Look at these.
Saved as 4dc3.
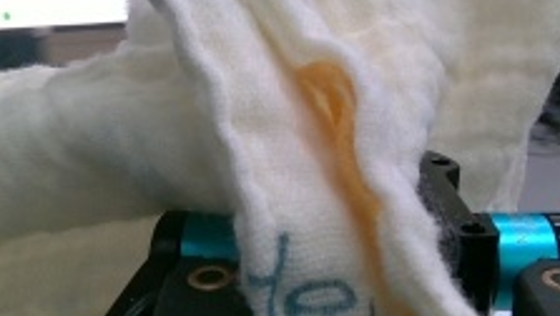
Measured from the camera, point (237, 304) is 3 inches away.
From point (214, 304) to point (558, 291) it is 2 inches.
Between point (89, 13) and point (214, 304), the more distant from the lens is point (89, 13).
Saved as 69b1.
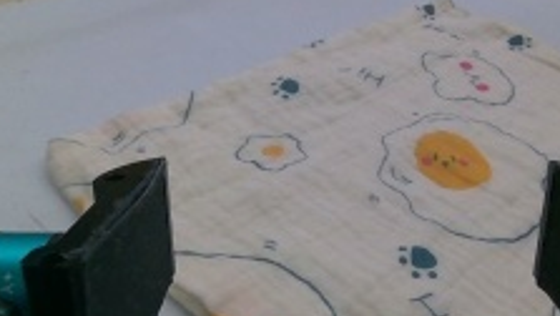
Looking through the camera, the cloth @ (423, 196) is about 9 inches away.
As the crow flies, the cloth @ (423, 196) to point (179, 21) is 8 inches.
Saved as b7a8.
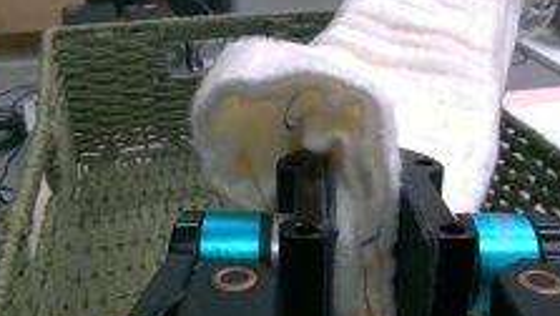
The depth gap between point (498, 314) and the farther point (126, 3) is 100 inches.
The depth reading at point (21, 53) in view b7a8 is 96 inches.
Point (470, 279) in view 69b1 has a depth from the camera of 7 inches.
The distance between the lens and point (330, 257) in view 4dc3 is 3 inches.
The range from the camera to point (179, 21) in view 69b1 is 13 inches.
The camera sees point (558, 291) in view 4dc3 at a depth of 3 inches.
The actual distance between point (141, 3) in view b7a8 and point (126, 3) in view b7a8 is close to 4 inches.
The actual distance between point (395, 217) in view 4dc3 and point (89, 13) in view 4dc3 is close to 80 inches.
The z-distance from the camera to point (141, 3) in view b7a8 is 107 inches.
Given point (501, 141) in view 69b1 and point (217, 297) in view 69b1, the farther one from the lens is point (501, 141) in view 69b1.
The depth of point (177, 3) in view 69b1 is 14 inches.
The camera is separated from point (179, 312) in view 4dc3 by 3 inches.
